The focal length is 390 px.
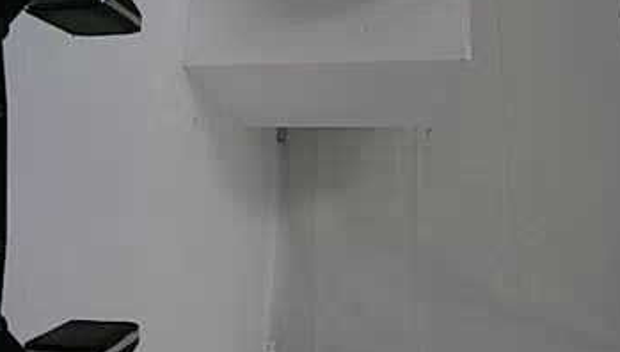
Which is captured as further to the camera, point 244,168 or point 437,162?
point 437,162

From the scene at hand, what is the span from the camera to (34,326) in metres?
0.324

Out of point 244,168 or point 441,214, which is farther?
point 441,214

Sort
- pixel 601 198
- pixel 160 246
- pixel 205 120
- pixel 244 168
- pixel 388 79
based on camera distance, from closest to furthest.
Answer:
1. pixel 160 246
2. pixel 388 79
3. pixel 205 120
4. pixel 244 168
5. pixel 601 198

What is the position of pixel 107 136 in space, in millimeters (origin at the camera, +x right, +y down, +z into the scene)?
(-212, -42, 409)

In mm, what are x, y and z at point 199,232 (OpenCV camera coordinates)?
(-176, 90, 622)

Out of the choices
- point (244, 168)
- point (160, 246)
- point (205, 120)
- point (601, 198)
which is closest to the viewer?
point (160, 246)

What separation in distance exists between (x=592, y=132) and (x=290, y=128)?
823 millimetres

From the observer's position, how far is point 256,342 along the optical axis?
92.1 cm

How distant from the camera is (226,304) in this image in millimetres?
736

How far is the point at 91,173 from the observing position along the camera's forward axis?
1.270 ft

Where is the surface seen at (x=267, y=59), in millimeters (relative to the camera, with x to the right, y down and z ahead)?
(-59, -162, 537)

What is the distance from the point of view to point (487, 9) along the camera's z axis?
43.30 inches

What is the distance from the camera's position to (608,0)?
3.459ft

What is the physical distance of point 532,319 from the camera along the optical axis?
0.924 metres

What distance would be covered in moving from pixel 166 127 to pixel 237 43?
0.154m

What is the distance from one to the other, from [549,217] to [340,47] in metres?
0.782

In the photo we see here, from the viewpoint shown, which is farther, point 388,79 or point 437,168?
point 437,168

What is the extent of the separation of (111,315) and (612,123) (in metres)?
1.210

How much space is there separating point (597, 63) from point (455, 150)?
1.550ft

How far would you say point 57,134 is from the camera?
13.69 inches

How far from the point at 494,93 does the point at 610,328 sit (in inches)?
26.02

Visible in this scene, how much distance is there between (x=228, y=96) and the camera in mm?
664
